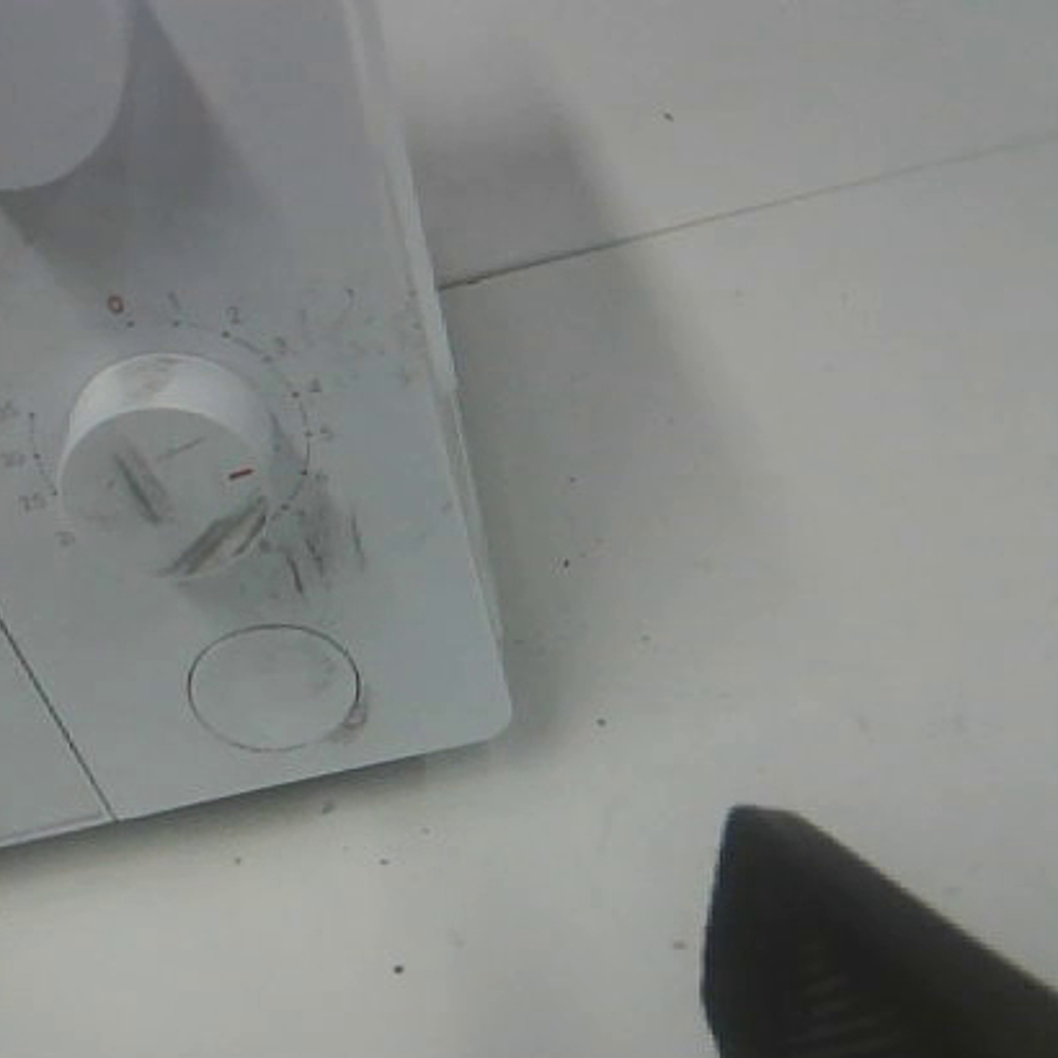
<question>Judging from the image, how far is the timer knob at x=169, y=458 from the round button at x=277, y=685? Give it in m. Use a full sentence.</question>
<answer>The actual distance between the timer knob at x=169, y=458 and the round button at x=277, y=685 is close to 0.07 m.</answer>
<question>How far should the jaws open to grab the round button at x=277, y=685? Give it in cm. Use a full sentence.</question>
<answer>For the round button at x=277, y=685, the width is 4 cm.</answer>
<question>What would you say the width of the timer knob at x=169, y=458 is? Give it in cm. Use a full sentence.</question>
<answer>Edge to edge, the timer knob at x=169, y=458 spans 3 cm.</answer>
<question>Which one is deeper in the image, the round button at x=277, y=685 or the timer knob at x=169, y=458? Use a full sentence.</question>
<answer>When the timer knob at x=169, y=458 and the round button at x=277, y=685 are compared by camera distance, the farther is the round button.</answer>
